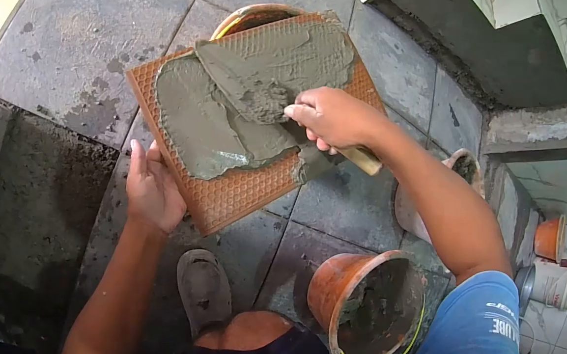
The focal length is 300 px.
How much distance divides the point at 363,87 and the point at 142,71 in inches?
14.87

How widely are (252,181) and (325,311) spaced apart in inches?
14.25

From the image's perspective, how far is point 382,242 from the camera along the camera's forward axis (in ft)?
2.741

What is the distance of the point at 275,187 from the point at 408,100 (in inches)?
25.99

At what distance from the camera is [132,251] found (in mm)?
324

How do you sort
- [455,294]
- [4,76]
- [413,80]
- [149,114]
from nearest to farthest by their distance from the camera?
[455,294]
[149,114]
[4,76]
[413,80]

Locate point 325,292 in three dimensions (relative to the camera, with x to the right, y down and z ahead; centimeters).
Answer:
(10.0, 25.2, 63.3)

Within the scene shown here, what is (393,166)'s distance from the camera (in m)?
0.332

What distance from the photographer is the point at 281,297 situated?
0.694m

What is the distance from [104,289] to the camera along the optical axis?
297 millimetres

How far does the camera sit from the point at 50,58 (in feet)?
1.520

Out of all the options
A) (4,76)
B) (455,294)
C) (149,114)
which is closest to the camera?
(455,294)

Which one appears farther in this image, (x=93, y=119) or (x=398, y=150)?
(x=93, y=119)

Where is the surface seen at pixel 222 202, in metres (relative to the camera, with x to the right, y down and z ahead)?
(-0.084, 0.036, 0.412)

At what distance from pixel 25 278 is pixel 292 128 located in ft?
2.086

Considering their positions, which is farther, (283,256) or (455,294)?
(283,256)

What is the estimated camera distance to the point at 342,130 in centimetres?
33.2

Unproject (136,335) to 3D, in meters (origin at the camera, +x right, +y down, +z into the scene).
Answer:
(-0.170, 0.199, 0.301)

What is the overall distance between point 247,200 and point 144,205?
148 mm

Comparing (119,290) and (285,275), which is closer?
(119,290)

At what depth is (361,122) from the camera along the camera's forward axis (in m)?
0.322

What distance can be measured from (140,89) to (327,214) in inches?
20.89

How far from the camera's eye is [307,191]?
2.358 ft
